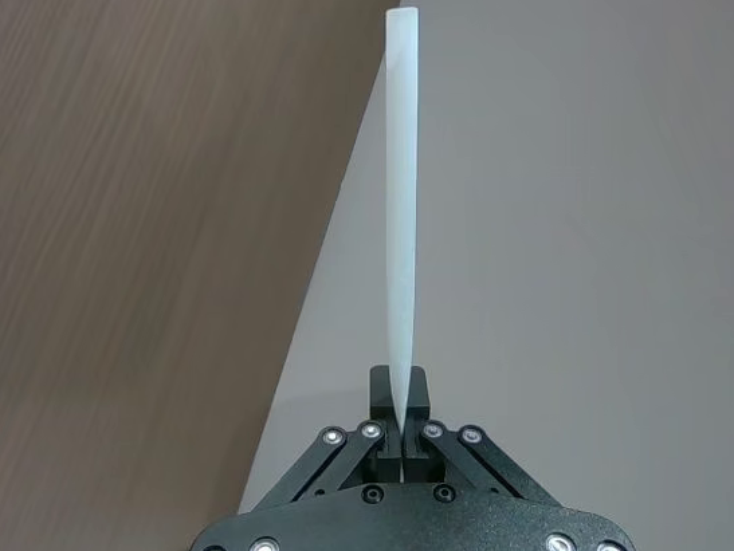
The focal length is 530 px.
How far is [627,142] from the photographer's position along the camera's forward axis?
717mm

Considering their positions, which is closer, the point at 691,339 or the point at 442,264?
the point at 691,339

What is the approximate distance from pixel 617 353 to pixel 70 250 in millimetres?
624

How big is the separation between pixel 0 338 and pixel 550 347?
60.5cm

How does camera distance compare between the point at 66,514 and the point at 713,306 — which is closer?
the point at 66,514

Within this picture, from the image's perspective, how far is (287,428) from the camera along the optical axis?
795mm

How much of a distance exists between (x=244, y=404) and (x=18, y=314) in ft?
1.315

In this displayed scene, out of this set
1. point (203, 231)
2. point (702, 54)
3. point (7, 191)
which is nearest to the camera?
point (7, 191)

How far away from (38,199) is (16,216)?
0.059ft

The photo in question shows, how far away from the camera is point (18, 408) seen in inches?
14.28

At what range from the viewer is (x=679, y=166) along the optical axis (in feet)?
2.258

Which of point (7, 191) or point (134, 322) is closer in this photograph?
point (7, 191)

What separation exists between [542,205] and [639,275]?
0.158 m

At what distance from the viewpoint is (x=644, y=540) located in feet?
2.065

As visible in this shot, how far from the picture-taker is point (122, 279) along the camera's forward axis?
43.3 centimetres

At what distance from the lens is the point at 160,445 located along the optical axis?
1.776ft

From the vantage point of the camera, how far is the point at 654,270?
0.678 m

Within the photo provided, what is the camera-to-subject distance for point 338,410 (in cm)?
78.0

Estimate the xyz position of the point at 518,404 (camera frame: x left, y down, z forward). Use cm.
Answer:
(-20.3, 17.3, 70.5)

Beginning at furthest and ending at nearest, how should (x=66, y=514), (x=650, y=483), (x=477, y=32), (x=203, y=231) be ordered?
(x=477, y=32)
(x=650, y=483)
(x=203, y=231)
(x=66, y=514)

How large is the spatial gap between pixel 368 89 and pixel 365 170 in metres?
0.139

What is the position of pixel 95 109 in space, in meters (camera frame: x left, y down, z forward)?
(0.186, -0.115, 0.365)

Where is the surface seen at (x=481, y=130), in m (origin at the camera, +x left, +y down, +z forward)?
(-0.172, -0.218, 0.792)
